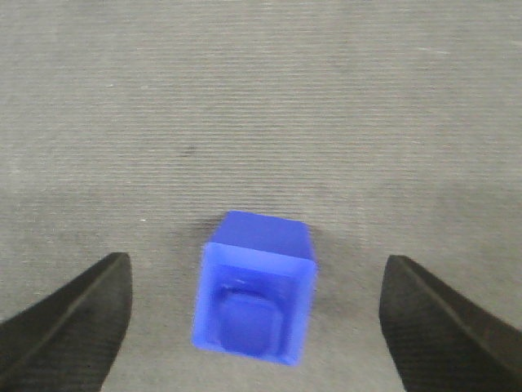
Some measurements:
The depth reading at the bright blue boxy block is 15.7 cm.
